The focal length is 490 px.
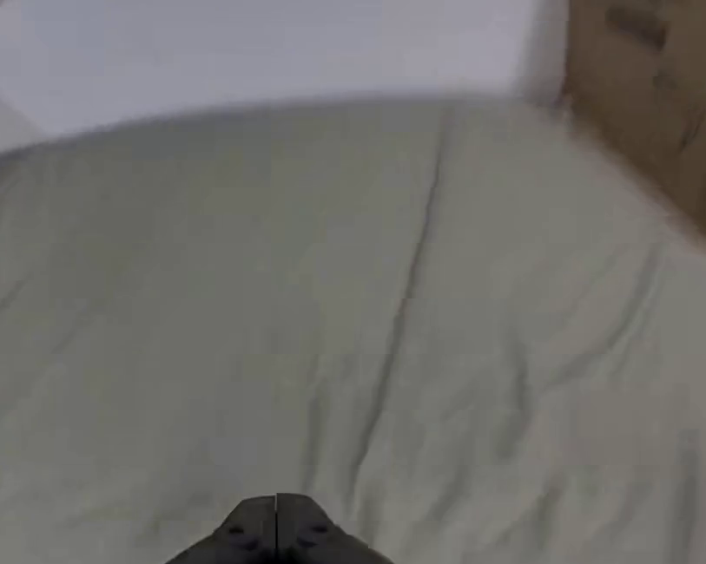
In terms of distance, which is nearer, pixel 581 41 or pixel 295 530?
pixel 295 530

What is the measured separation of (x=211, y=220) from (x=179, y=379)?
0.28 m

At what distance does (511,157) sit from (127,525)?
71.6 centimetres

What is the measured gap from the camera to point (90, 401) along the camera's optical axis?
39.7 cm

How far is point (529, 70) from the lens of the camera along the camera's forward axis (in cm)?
102.2

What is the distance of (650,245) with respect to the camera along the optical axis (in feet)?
1.83

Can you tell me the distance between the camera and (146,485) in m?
0.33

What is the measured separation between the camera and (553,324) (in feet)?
1.50

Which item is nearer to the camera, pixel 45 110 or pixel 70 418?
pixel 70 418

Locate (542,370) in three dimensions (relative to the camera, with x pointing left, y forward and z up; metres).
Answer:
(-0.168, 0.413, -0.076)

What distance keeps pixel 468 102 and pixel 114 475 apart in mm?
928

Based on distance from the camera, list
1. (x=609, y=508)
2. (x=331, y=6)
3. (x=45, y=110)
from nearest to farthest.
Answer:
(x=609, y=508) < (x=331, y=6) < (x=45, y=110)

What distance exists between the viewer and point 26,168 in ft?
3.03

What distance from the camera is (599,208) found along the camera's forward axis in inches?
24.61

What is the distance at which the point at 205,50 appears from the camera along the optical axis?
3.228ft

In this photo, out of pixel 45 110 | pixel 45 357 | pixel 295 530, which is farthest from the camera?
pixel 45 110

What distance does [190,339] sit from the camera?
1.506ft

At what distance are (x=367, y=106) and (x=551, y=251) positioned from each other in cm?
57.1

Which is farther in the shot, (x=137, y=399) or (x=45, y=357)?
(x=45, y=357)

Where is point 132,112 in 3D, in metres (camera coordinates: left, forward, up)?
(0.517, 1.058, 0.416)

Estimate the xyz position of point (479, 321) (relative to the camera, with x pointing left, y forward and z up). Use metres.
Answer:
(-0.122, 0.463, -0.037)

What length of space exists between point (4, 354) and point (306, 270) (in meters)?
0.36

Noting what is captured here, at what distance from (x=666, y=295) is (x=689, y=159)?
0.811 ft
